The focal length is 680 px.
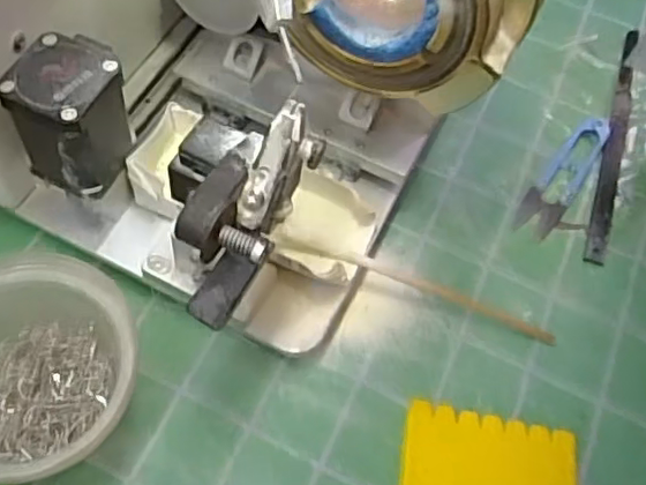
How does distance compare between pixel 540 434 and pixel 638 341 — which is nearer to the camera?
pixel 540 434

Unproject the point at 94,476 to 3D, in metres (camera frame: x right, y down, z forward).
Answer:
(-0.105, 0.108, 0.305)

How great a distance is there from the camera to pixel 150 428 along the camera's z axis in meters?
0.322

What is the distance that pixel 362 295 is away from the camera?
14.70 inches

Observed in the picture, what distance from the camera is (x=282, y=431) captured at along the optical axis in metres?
0.329

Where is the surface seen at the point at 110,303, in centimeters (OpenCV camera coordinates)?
(-9.8, 2.8, 30.7)

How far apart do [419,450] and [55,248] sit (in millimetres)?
216

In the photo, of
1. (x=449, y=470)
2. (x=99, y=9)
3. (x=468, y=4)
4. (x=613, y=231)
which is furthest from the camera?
(x=613, y=231)

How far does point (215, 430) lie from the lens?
32.4 cm

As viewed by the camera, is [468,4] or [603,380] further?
[603,380]

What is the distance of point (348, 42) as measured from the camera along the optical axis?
296mm

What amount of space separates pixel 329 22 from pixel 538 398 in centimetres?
21.7

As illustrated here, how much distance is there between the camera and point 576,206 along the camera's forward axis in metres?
0.419

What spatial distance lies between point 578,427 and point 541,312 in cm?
6.3

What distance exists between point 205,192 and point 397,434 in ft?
0.563

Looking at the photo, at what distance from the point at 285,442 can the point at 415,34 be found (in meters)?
0.195

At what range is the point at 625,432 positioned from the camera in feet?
1.154

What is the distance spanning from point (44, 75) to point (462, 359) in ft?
0.804

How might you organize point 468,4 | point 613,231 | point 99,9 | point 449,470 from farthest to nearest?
point 613,231 > point 99,9 > point 449,470 > point 468,4

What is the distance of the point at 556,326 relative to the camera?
1.244 feet

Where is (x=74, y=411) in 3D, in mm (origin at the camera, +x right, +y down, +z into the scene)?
(-115, 78, 306)

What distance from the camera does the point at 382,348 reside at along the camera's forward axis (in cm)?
35.9
